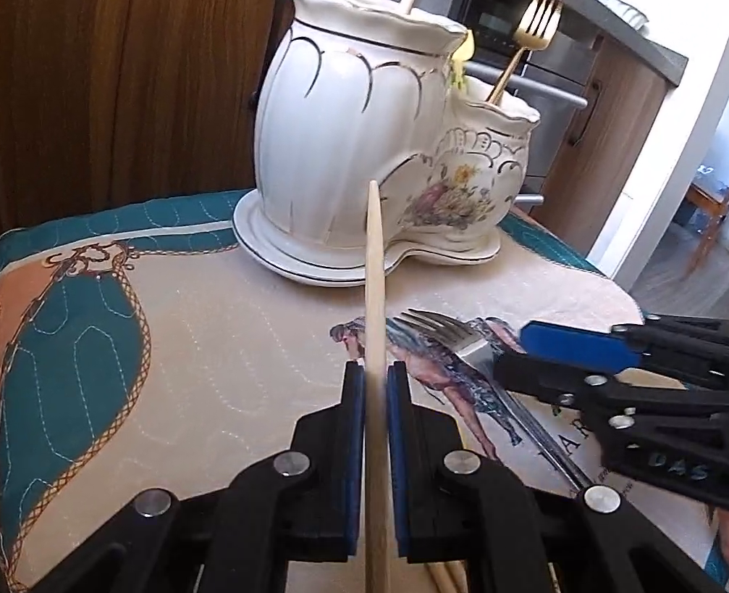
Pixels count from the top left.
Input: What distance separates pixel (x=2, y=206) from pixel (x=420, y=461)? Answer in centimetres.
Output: 50.3 centimetres
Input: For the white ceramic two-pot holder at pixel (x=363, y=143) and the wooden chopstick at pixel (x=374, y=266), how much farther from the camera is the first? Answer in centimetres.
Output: 2.5 centimetres
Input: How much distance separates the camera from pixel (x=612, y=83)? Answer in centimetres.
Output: 75.9 centimetres
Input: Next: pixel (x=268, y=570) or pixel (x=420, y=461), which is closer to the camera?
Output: pixel (x=268, y=570)
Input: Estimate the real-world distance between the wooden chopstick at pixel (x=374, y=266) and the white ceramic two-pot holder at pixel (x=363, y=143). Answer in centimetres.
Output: 5.9 centimetres
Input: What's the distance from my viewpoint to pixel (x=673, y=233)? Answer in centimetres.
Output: 243.1 centimetres
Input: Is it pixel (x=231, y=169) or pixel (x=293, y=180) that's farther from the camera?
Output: pixel (x=231, y=169)
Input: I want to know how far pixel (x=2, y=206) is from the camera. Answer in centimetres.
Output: 35.8 centimetres
